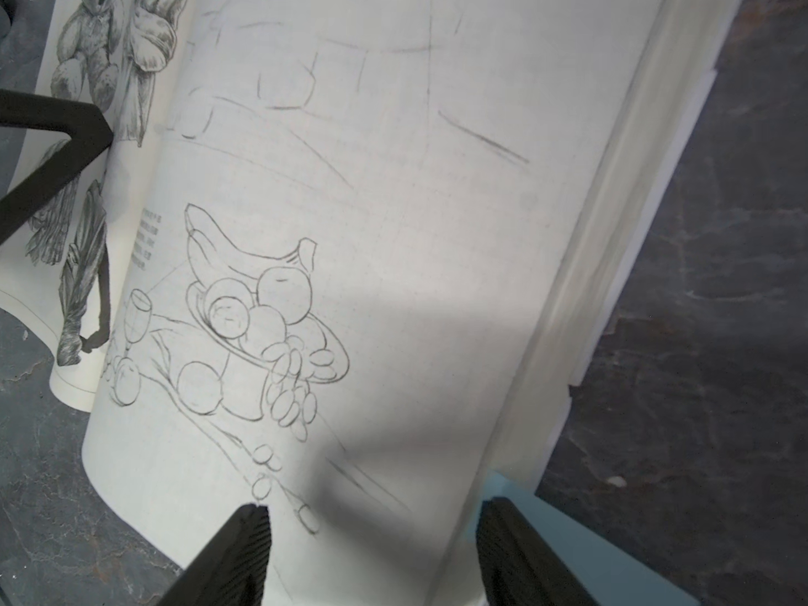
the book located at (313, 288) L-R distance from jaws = Left: 20 millimetres
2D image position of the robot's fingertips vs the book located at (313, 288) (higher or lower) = Lower
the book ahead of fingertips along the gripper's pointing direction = 46 millimetres
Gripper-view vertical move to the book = Up
